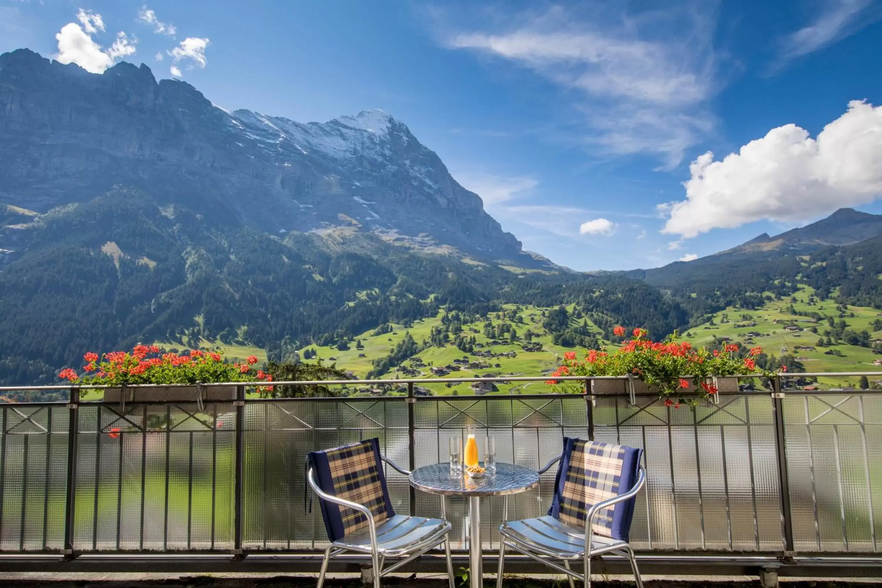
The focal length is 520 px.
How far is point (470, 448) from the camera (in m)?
3.141
